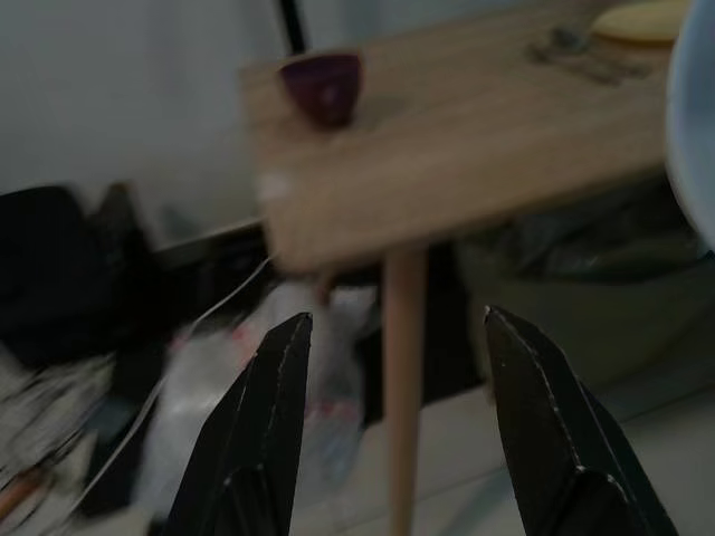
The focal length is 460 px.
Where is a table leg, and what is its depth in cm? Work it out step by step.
Location: (402, 381)
Edges: (383, 390), (421, 391)
Span in the image = sqrt((421 - 383)**2 + (391 - 390)**2) = 38 px
Actual span ~ 4.6 cm
Depth = focal length * actual span / span in the image = 460 * 4.6 / 38 = 55.7 cm
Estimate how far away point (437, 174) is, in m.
0.382
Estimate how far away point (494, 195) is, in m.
0.341
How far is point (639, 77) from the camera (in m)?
0.485
